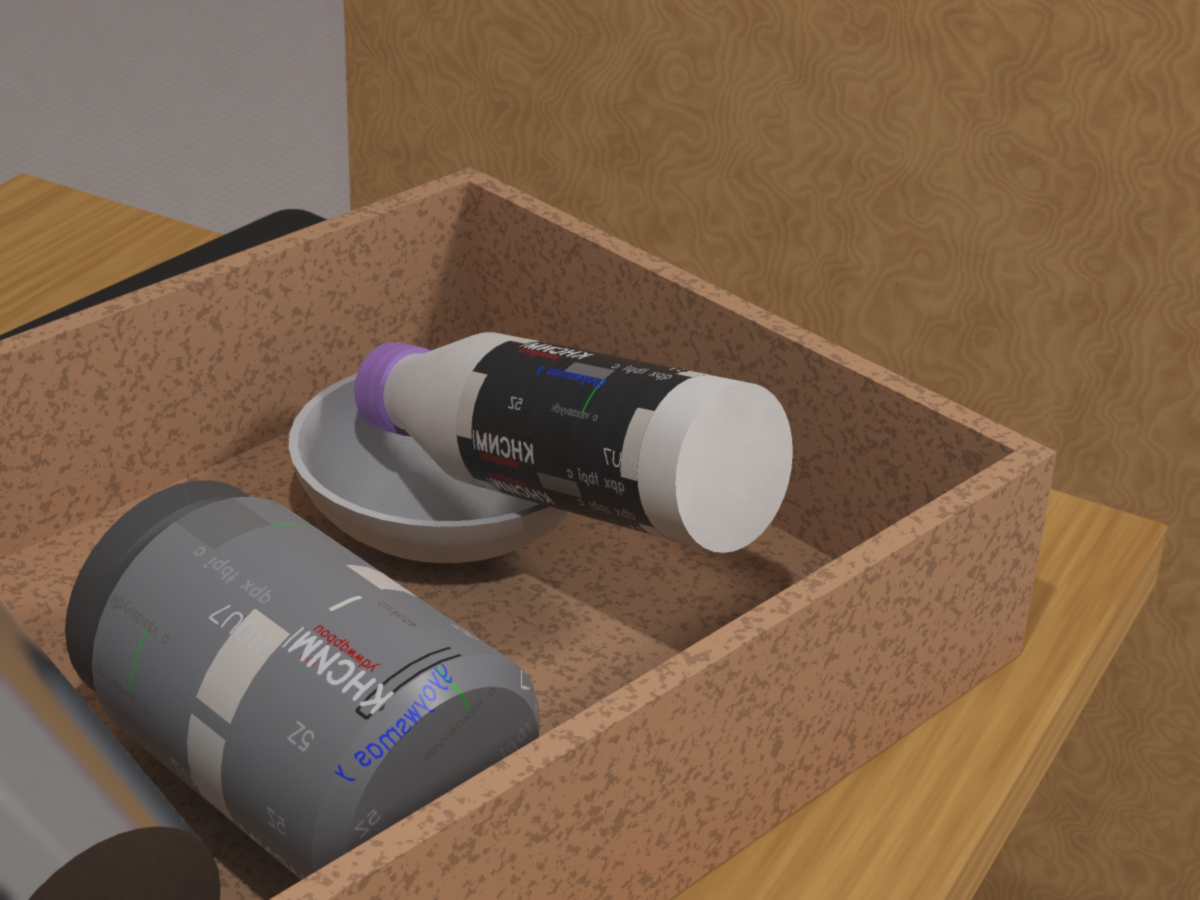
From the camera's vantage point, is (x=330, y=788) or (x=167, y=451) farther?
(x=167, y=451)

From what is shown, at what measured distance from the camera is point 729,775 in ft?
1.868

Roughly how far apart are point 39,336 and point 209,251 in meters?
0.219

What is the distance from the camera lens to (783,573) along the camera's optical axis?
0.697m

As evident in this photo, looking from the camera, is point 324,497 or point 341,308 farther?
point 341,308

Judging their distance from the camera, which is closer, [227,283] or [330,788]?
[330,788]

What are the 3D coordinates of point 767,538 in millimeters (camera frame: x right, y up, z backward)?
(56, -30, -714)

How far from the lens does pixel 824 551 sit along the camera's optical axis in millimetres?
707

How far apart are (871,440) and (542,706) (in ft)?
0.442

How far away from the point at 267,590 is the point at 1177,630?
0.637 metres

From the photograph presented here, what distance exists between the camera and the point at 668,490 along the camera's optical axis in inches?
23.42

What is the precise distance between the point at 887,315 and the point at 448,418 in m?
0.451

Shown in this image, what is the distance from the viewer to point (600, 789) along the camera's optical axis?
52.6 cm

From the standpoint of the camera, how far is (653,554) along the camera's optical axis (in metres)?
0.704

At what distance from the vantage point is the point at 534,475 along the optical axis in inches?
25.09

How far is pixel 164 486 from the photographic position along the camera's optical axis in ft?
2.387

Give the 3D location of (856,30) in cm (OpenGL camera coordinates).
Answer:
(12.0, 19.7, -100.1)
